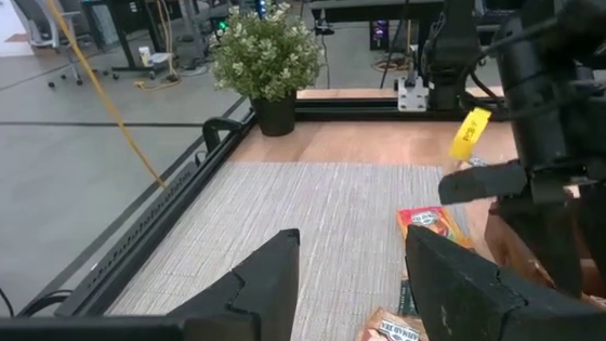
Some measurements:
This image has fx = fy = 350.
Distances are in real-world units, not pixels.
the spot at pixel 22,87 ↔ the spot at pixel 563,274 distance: 18.9 feet
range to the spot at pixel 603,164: 0.7 feet
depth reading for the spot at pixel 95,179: 7.8 feet
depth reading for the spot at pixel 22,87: 14.8 feet
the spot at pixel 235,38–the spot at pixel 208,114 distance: 8.9 feet
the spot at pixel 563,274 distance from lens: 0.7 feet
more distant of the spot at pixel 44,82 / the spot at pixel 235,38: the spot at pixel 44,82
